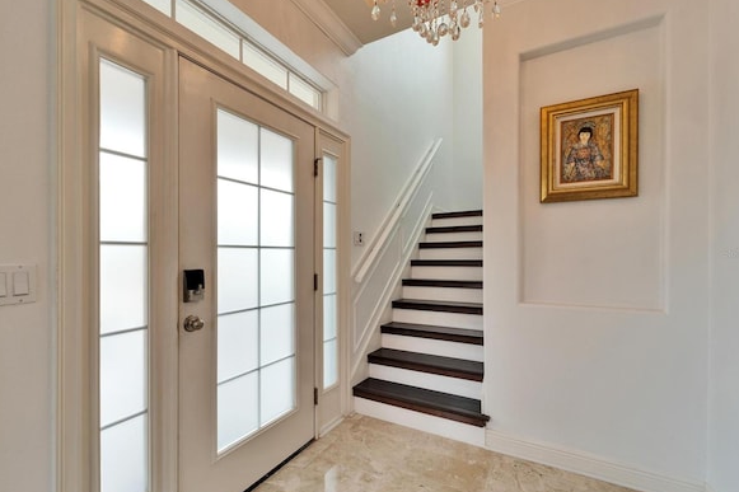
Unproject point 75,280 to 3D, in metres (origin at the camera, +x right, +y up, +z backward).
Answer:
(-0.96, -0.11, -1.12)

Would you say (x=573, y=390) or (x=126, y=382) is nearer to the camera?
(x=126, y=382)

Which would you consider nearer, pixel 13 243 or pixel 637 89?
pixel 13 243

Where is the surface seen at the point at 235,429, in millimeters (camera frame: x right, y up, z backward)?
(-680, -931, -1733)

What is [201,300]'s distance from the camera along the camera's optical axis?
154 centimetres

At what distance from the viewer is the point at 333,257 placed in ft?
8.21

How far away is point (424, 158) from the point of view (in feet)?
13.5

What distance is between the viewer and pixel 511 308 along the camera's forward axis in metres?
2.20

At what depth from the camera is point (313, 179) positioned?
227 centimetres

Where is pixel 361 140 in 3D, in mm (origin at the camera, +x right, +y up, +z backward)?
(-65, 853, -2840)

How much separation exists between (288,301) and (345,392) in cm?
94

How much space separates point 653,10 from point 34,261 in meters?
2.96

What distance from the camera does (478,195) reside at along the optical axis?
16.4 feet

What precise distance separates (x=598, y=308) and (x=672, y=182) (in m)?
0.75

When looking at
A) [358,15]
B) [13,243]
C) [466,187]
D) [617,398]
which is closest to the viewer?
[13,243]

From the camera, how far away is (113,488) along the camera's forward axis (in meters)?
1.25

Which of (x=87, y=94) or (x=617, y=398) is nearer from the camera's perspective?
(x=87, y=94)

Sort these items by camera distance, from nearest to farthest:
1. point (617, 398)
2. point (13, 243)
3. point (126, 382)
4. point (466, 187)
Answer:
point (13, 243) < point (126, 382) < point (617, 398) < point (466, 187)

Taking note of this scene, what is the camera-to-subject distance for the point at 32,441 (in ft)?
3.38

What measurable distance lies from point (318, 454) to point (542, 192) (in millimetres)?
2109

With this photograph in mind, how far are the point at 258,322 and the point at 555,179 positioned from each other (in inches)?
75.7

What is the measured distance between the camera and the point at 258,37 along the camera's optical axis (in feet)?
6.37

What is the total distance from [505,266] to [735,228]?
1.01m
